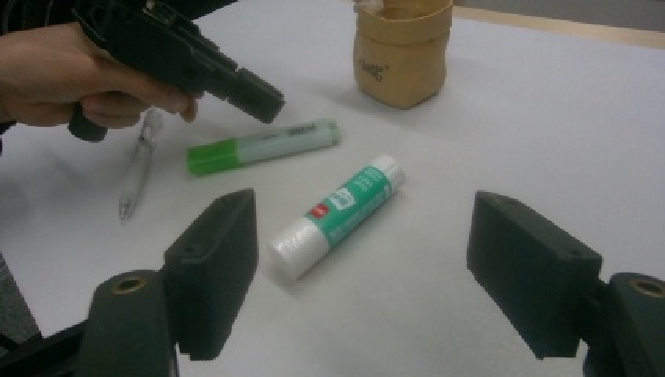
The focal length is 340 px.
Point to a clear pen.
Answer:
(138, 167)

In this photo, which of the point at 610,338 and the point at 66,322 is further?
the point at 66,322

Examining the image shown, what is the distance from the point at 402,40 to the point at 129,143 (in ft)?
0.841

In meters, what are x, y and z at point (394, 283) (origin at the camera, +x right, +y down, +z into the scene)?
(0.034, 0.052, 0.187)

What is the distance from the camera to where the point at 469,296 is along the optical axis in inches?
6.96

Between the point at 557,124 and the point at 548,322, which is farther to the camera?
the point at 557,124

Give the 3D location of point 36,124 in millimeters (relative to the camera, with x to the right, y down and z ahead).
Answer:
(-210, -45, 240)

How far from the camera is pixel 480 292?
177mm

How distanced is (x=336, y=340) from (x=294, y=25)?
1.413ft

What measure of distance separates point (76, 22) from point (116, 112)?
5.8cm

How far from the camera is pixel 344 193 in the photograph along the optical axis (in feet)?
0.666

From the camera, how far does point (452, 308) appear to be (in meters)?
0.173

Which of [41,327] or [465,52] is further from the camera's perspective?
[465,52]

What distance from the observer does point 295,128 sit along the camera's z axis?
0.909 ft

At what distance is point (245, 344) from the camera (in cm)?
17.2

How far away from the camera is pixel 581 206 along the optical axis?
208 mm

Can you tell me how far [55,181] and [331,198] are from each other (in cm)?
24.7

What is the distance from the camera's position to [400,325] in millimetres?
170
